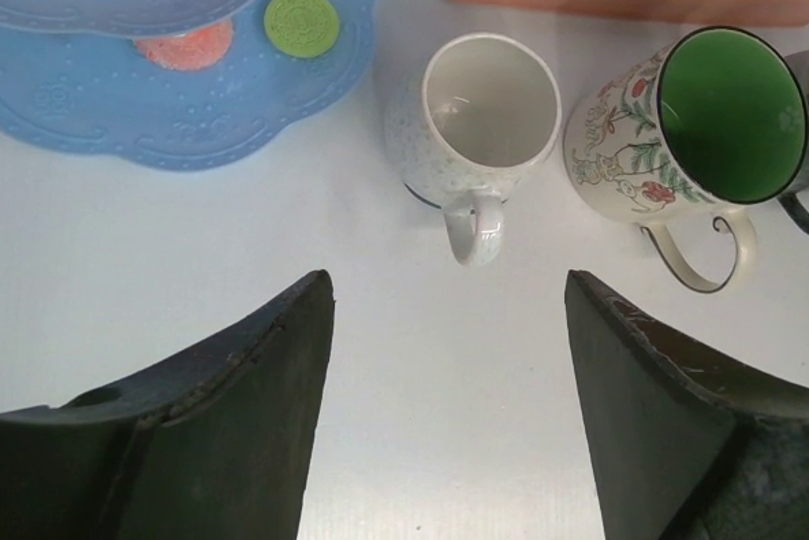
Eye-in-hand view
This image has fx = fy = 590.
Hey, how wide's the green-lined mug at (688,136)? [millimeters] About 107 mm, judging by the image.
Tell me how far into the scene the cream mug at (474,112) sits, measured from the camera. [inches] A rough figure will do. It's roughly 15 in from the lens.
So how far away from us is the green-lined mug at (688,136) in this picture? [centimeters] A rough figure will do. Roughly 41 cm from the viewpoint.
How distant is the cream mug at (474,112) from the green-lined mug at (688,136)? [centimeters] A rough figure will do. It comes to 15 cm.
